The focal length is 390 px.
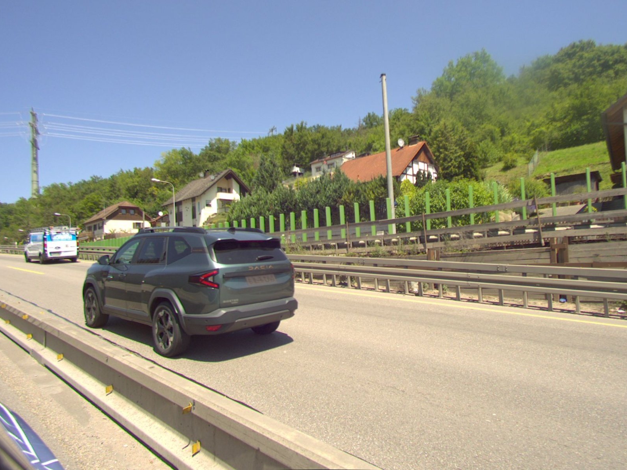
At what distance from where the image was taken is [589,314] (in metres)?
7.48

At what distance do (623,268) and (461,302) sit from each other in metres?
3.21

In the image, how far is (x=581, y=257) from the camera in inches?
327

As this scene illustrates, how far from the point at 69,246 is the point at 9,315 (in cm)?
1909

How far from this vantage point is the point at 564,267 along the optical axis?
7843mm

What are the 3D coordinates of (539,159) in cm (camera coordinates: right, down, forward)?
(2703, -878, 4555)

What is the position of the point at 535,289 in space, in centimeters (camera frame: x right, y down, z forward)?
(467, 111, 805)

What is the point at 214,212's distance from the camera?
6624 cm

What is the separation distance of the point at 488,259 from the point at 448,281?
1.23 m

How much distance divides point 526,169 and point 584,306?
40.8 m

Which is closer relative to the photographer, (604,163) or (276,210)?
(276,210)

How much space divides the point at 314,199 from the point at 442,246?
47.6 ft

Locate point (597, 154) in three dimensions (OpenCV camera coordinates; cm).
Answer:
(2908, -797, 3884)

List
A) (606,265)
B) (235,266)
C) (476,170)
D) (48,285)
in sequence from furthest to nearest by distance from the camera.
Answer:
(476,170) → (48,285) → (606,265) → (235,266)

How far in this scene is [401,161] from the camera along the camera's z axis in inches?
1455

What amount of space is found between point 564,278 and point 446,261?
3052 millimetres

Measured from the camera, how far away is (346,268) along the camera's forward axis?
12.9ft

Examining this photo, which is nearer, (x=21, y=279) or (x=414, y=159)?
(x=21, y=279)

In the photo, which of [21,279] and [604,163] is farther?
[604,163]

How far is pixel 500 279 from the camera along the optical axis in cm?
851

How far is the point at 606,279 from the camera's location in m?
7.99

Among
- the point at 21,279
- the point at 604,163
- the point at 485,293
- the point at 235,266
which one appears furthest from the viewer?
the point at 604,163

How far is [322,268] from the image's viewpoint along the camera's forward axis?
12.3 ft
